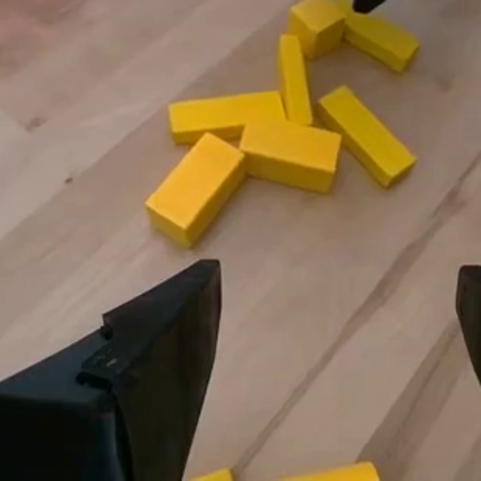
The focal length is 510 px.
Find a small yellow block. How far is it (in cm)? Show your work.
Location: (293, 151)
Edges: (240, 142), (336, 164)
Size in the image = √((336 - 240)² + (164 - 142)²) = 98 px
Actual size ≈ 6.0 cm
Depth = focal length · actual size / size in the image = 510 · 6.0 / 98 = 31.2 cm
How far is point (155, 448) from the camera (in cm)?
7.1
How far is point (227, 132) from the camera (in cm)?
33.2
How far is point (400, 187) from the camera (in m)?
0.341
